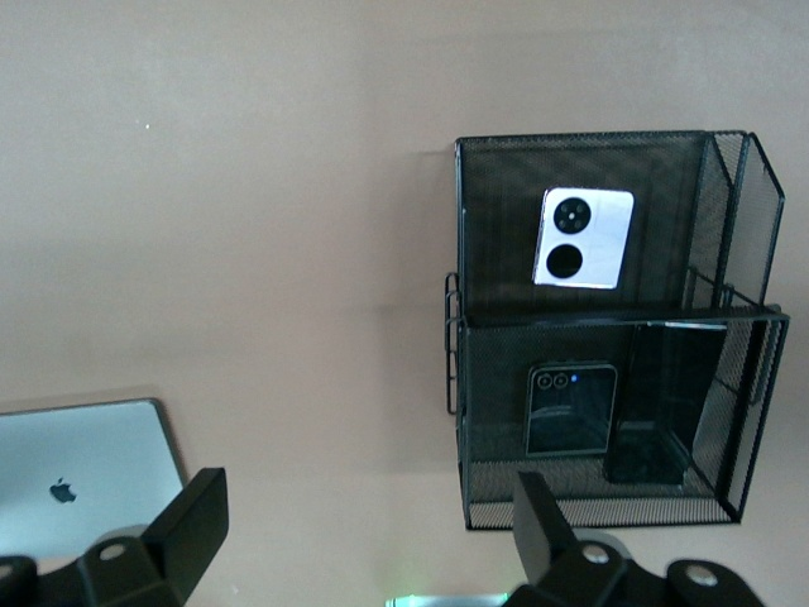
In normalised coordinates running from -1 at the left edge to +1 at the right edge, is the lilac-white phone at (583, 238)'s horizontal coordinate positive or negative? positive
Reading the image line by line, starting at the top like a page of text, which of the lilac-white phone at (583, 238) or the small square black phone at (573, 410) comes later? the small square black phone
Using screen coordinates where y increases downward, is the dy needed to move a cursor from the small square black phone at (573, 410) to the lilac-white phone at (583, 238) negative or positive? negative
